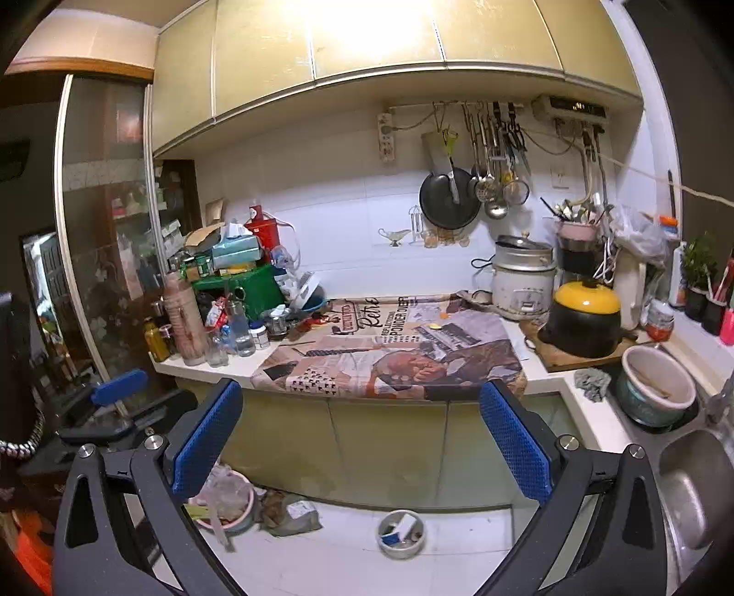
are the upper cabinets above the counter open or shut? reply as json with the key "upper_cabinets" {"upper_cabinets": "shut"}
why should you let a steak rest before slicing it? resting helps the meat hold on to its juices so less runs out when you cut it.
What distance is the crumpled grey bag at (291, 511) from the camera at, in millimetres? approx. 913 mm
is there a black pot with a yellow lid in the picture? yes, on the right side of the counter
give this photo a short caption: gripper facing a cluttered home kitchen counter
